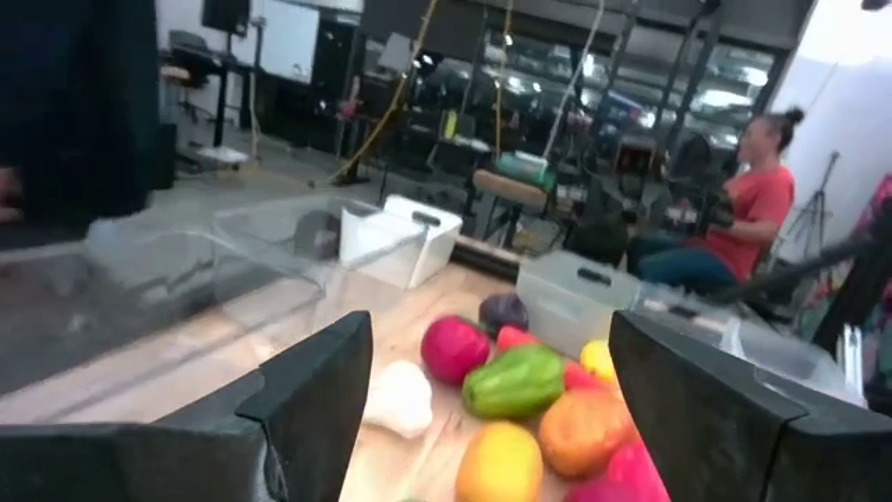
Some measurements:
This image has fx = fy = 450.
Question: gripper-frame offset to the red fruit at 453,342? No need to be exact. Write numbers in words.
Answer: left one centimetre, then down seventeen centimetres, then forward twenty-eight centimetres

